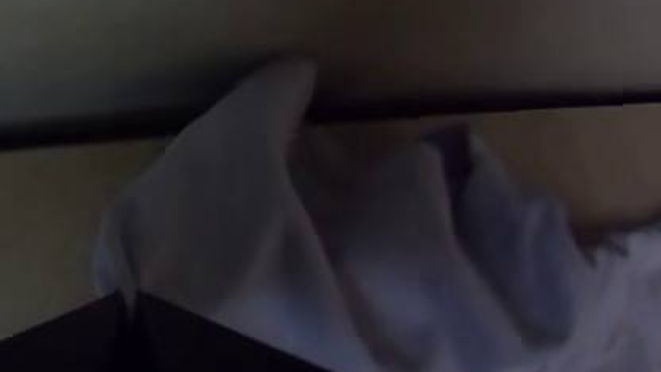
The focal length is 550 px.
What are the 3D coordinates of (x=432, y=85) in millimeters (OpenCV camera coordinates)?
(49, -44, 247)

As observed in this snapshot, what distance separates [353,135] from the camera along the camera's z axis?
0.216m

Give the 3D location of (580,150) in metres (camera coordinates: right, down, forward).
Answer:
(0.148, -0.018, 0.294)

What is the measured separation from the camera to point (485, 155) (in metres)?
0.198

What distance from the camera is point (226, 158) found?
147 millimetres

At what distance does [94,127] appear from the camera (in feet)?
0.631

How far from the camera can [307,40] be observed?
0.189 meters

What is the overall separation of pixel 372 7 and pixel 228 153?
0.253 feet

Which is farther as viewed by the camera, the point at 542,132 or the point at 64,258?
the point at 542,132

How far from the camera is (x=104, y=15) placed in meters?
0.144

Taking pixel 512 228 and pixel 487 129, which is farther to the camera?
pixel 487 129

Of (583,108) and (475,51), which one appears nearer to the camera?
(475,51)

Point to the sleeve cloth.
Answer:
(247,220)

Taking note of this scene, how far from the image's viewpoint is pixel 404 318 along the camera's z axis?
0.166 metres

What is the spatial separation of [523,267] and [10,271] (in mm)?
174

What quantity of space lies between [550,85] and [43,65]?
258mm

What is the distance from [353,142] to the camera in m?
0.212

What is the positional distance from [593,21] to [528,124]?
2.56 inches
